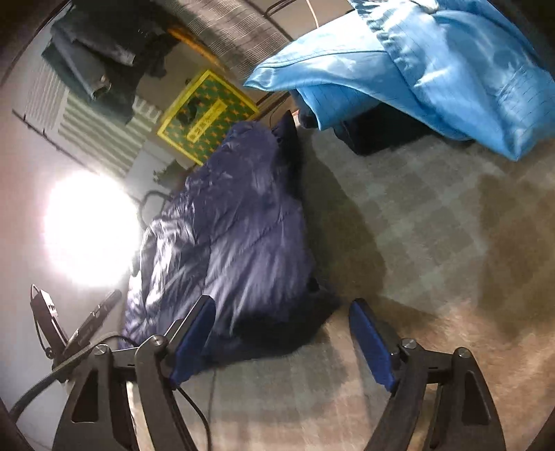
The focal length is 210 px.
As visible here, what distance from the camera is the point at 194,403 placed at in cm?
15.9

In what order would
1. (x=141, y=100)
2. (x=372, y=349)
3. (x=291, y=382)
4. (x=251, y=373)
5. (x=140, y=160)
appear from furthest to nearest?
(x=140, y=160), (x=141, y=100), (x=251, y=373), (x=291, y=382), (x=372, y=349)

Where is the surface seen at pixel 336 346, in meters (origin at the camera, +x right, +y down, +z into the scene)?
(0.035, 0.065, 0.117)

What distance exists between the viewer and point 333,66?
0.096 meters

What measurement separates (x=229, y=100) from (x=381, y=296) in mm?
807

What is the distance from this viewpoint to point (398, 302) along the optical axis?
105mm

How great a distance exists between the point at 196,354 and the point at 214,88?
81.9 centimetres

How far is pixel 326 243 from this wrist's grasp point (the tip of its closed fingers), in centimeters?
5.8

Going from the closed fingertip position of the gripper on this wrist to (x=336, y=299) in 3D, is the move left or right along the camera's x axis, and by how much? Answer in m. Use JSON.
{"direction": "right", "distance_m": 0.036}

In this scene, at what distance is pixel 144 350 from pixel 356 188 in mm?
174

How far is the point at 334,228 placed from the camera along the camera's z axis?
16.0 centimetres

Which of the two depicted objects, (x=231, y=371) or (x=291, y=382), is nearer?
(x=291, y=382)

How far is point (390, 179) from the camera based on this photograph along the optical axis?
14.4 cm

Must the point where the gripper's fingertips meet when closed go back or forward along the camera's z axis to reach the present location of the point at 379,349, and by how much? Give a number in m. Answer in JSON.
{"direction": "back", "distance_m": 0.057}

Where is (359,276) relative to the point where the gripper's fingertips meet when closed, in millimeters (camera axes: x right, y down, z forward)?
(51, -13, 0)

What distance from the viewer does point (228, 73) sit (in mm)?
575

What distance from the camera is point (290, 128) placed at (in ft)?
0.764

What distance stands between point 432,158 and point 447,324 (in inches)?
4.71

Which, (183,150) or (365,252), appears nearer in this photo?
(365,252)

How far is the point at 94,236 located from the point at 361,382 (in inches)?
32.50

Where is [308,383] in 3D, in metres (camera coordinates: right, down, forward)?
(0.019, 0.092, 0.115)

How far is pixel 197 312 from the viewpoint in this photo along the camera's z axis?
99mm

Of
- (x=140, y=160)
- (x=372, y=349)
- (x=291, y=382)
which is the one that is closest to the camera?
(x=372, y=349)

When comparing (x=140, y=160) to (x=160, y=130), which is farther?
(x=140, y=160)

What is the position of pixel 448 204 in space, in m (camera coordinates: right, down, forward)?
(0.109, -0.023, 0.104)

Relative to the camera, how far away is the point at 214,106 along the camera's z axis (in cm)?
65.5

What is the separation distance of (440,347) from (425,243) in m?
0.062
